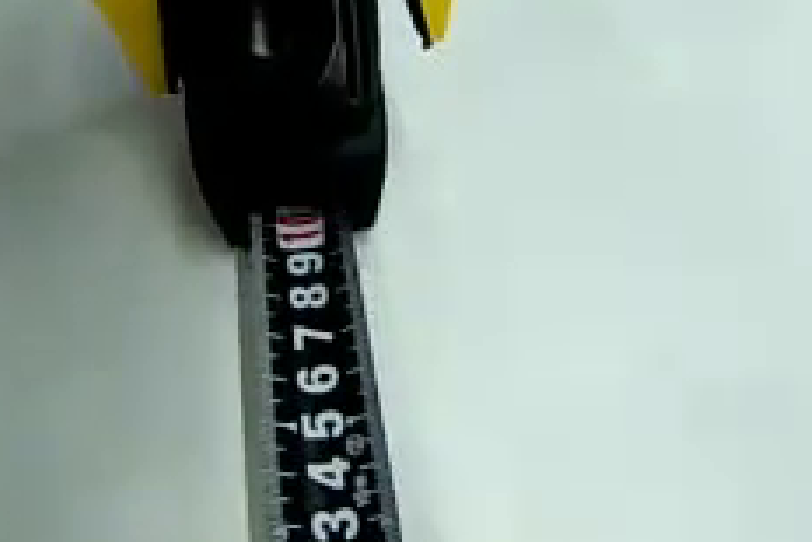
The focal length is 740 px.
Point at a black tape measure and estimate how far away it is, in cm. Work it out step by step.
Location: (327, 522)
Edge pixels: (249, 469), (384, 446)
Size in pixels = √((384 − 249)² + (469 − 446)²) = 137 px
Real size ≈ 2.5 cm
Distance = focal length × real size ÷ size in pixels = 740 × 2.5 ÷ 137 = 13.5 cm
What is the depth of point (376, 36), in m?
0.157
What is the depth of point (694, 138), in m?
0.203
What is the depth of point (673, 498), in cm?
13.5
